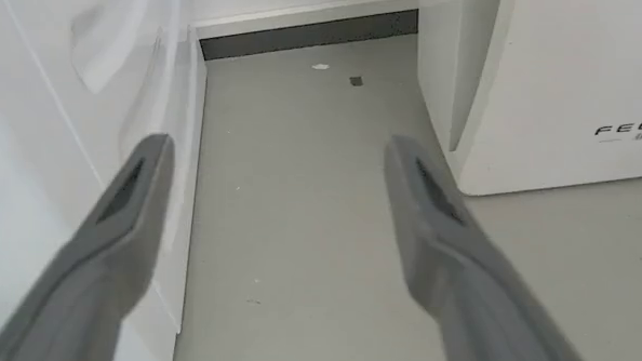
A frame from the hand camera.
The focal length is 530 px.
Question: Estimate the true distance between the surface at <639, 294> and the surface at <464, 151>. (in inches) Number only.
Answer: 7.8

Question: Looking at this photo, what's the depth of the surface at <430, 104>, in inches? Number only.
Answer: 25.3

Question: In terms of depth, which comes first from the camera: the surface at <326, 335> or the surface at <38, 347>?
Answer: surface at <38, 347>

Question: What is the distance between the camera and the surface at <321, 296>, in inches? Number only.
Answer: 21.5

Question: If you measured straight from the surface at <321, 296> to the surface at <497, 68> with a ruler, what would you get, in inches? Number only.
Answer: 10.7

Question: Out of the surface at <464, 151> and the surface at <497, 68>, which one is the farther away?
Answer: surface at <464, 151>

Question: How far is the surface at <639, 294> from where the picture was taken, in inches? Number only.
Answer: 20.6

